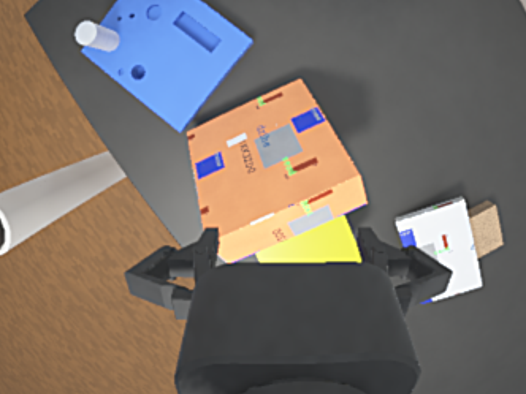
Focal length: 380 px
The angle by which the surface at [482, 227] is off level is 0°.
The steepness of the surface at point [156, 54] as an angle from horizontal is 0°.
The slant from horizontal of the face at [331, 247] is 0°.
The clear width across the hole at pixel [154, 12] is 0.8 inches.
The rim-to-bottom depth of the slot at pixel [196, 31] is 0.6 inches.
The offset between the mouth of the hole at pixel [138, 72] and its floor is 0.8 inches.
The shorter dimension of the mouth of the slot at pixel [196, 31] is 0.8 inches.
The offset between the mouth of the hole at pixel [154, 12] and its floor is 0.3 inches.
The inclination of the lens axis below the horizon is 75°.
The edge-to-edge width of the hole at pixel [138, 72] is 0.7 inches.
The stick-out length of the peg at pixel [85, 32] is 2.6 inches.
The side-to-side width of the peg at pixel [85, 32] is 1.0 inches.
